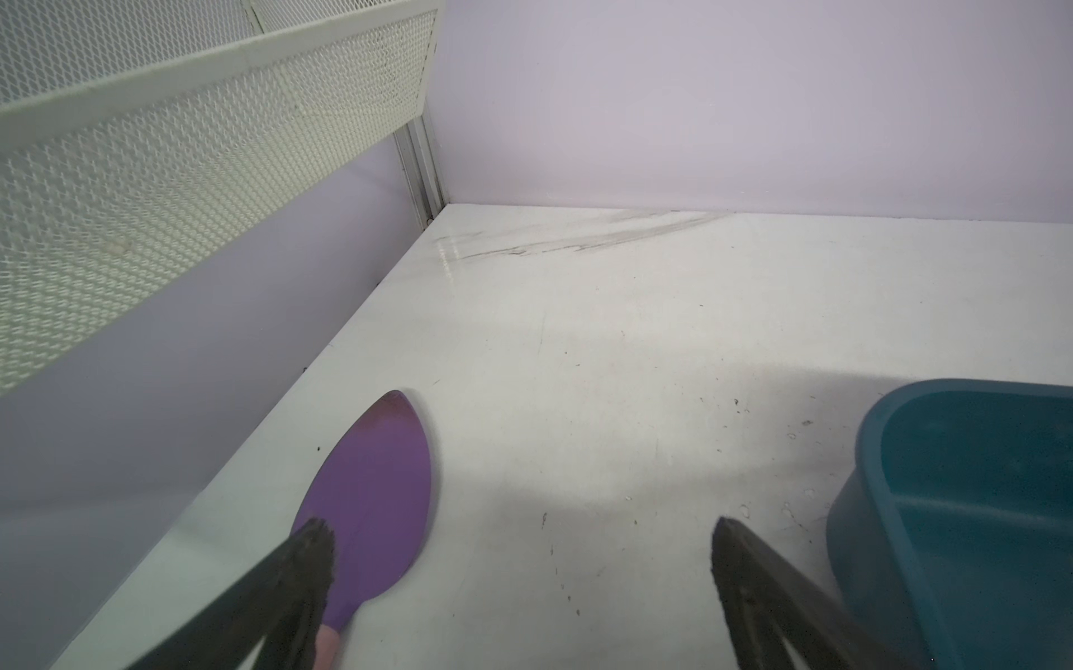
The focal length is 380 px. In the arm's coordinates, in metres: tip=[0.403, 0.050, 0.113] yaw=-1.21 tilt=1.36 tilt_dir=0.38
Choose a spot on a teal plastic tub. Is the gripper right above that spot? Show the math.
Teal plastic tub: pixel (952, 510)
Spot straight below the gripper: (551, 653)
Gap right in the image ≈ 0.176 m
Gap up in the image ≈ 0.036 m
Image right, in the arm's axes = (cos(yaw), sin(yaw)) = (cos(-1.21), sin(-1.21)) = (0.353, -0.936)
Image up, in the arm's axes = (-sin(yaw), cos(yaw)) = (0.936, 0.353)
Move = gap right × image right + gap up × image up = 0.176 × (0.353, -0.936) + 0.036 × (0.936, 0.353) = (0.096, -0.152) m
New position = tip + move = (0.403, 0.050) + (0.096, -0.152) = (0.499, -0.102) m
Distance to move = √(0.096² + (-0.152)²) = 0.180 m
Lined up (within 0.02 m)? 0.180 ≥ 0.02, so no
